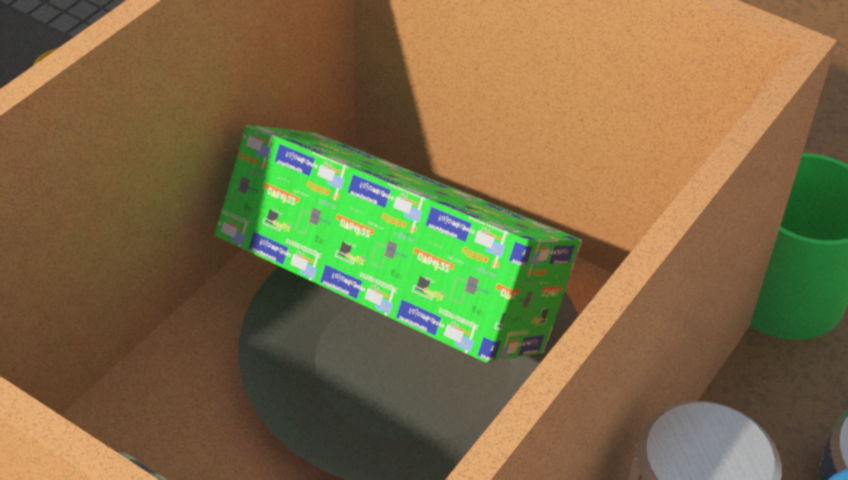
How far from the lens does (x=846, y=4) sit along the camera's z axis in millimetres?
1080

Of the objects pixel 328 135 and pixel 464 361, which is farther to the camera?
pixel 328 135

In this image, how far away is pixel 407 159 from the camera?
92.5 cm

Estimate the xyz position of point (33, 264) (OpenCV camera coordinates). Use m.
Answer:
(-0.196, 0.012, 0.706)

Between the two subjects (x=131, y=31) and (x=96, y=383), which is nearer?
(x=131, y=31)

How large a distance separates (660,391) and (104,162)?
30.5cm

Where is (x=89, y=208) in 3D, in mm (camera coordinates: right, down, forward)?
(-173, -16, 725)

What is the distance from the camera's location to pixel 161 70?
725 mm

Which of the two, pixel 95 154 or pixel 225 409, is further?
pixel 225 409

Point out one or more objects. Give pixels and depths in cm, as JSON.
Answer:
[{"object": "mug", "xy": [806, 265], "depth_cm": 80.0}]

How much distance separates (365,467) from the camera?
29.57 inches

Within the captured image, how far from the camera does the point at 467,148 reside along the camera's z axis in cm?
88.4

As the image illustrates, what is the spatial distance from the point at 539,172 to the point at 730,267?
0.568 feet

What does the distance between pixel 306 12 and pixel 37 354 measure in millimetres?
249

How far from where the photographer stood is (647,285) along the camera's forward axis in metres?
0.582

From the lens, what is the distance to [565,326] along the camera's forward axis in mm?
821

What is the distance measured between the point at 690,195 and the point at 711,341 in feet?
0.570

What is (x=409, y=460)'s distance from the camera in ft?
2.497
